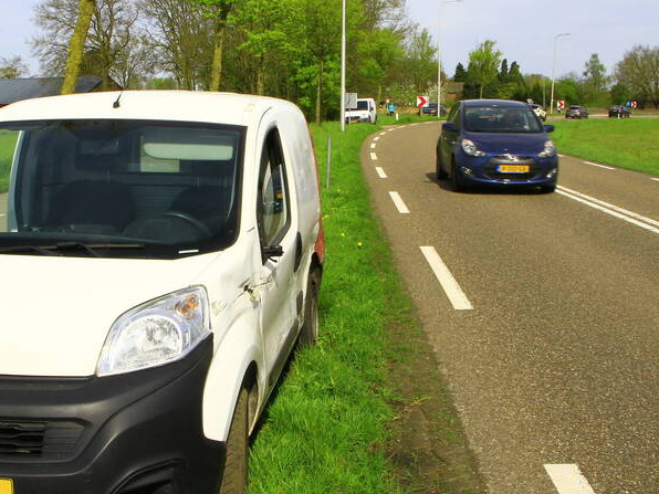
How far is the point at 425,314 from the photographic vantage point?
6612mm

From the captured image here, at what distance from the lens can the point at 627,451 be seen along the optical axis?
4.12 metres

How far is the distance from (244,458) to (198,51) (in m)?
51.0

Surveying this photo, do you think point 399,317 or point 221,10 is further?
point 221,10

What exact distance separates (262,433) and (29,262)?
58.0 inches

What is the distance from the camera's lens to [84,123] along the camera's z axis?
402cm

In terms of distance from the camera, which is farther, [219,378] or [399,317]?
[399,317]

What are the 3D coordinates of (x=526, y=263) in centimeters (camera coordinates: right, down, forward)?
(200, 17, 865)

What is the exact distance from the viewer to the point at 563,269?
8396 mm

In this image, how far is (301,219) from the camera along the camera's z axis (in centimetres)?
484

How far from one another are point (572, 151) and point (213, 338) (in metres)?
25.9

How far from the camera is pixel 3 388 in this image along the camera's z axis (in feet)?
8.73

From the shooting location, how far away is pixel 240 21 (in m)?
27.0

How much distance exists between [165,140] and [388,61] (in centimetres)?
6011

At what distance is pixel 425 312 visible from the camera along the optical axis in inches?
263

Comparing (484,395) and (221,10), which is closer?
(484,395)

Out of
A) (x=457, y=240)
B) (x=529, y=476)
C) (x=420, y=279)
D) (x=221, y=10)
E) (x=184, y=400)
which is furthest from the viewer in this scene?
(x=221, y=10)

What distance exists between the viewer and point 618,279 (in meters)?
7.95

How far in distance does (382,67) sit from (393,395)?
193ft

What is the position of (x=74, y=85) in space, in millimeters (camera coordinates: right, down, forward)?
(-4525, -2869, 14478)

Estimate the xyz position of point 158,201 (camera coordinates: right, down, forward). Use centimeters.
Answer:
(-77, -20, 369)

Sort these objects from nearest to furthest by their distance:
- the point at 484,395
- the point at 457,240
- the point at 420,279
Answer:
the point at 484,395 < the point at 420,279 < the point at 457,240

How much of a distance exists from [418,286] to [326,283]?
0.87m
